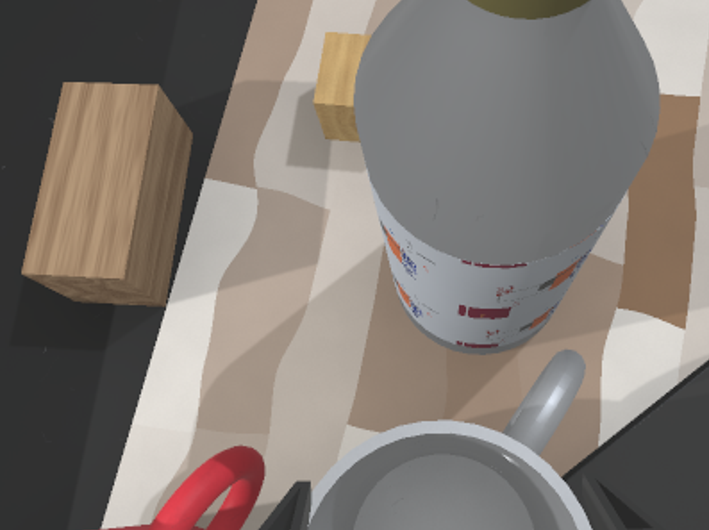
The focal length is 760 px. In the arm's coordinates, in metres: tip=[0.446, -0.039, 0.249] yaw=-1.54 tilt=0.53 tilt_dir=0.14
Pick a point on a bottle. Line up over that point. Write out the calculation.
Bottle: at (508, 86)
Where the gripper would land: (446, 489)
Offset right in the picture ≈ 0.014 m
Offset up in the picture ≈ 0.068 m
Picture right, in the arm's axes = (cos(yaw), sin(yaw)) = (cos(-1.54), sin(-1.54)) = (0.031, -1.000)
Picture up, in the arm's axes = (-sin(yaw), cos(yaw)) = (1.000, 0.031)
Move = offset right × picture right + offset up × picture up = 0.014 × (0.031, -1.000) + 0.068 × (1.000, 0.031) = (0.068, -0.012) m
New position = tip + move = (0.446, -0.039) + (0.068, -0.012) = (0.514, -0.051) m
Length of the move = √(0.068² + (-0.012)²) = 0.069 m
Already lined up (within 0.02 m)? 0.069 ≥ 0.02, so no
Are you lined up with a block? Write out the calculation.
Block: at (109, 195)
Where the gripper would land: (446, 489)
Offset right in the picture ≈ -0.119 m
Offset up in the picture ≈ 0.108 m
Picture right, in the arm's axes = (cos(yaw), sin(yaw)) = (cos(-1.54), sin(-1.54)) = (0.031, -1.000)
Picture up, in the arm's axes = (-sin(yaw), cos(yaw)) = (1.000, 0.031)
Move = offset right × picture right + offset up × picture up = -0.119 × (0.031, -1.000) + 0.108 × (1.000, 0.031) = (0.104, 0.122) m
New position = tip + move = (0.446, -0.039) + (0.104, 0.122) = (0.550, 0.083) m
Length of the move = √(0.104² + 0.122²) = 0.160 m
Lined up (within 0.02 m)? 0.160 ≥ 0.02, so no
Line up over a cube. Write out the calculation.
Cube: at (338, 84)
Where the gripper would land: (446, 489)
Offset right in the picture ≈ -0.035 m
Offset up in the picture ≈ 0.153 m
Picture right, in the arm's axes = (cos(yaw), sin(yaw)) = (cos(-1.54), sin(-1.54)) = (0.031, -1.000)
Picture up, in the arm's axes = (-sin(yaw), cos(yaw)) = (1.000, 0.031)
Move = offset right × picture right + offset up × picture up = -0.035 × (0.031, -1.000) + 0.153 × (1.000, 0.031) = (0.152, 0.040) m
New position = tip + move = (0.446, -0.039) + (0.152, 0.040) = (0.598, 0.001) m
Length of the move = √(0.152² + 0.040²) = 0.157 m
Already lined up (within 0.02 m)? 0.157 ≥ 0.02, so no
